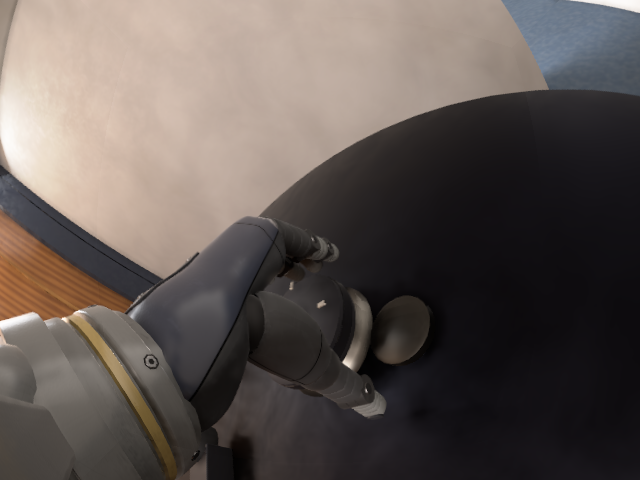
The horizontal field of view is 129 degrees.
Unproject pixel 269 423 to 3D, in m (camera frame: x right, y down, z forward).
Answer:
(-0.049, 0.180, 0.236)

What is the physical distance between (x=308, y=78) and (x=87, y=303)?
1.992m

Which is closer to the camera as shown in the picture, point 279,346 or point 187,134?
point 279,346

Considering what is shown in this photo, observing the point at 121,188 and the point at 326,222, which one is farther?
the point at 121,188

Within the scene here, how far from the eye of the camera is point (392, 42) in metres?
0.955

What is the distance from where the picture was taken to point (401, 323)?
0.594ft

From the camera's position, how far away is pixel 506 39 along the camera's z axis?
86.4 cm

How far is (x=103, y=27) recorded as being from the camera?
2.611ft

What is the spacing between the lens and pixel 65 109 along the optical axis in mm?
1042

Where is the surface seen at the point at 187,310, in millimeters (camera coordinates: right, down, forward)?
(-38, 20, 73)

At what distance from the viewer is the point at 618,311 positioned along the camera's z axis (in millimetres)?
80

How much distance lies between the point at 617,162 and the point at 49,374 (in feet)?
0.857

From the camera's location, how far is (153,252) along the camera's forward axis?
181.3 centimetres

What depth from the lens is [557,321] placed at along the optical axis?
107 mm

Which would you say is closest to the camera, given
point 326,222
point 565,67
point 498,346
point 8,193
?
point 498,346

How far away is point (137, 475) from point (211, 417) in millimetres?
34

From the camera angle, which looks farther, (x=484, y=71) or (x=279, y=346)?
(x=484, y=71)

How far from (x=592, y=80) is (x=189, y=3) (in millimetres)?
1909

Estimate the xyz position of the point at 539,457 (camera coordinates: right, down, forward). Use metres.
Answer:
(0.103, 0.102, 0.076)

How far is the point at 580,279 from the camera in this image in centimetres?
10.6

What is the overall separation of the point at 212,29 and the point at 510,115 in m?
1.214

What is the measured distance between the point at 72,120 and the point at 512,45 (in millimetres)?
2333

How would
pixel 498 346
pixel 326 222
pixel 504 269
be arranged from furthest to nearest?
1. pixel 326 222
2. pixel 504 269
3. pixel 498 346
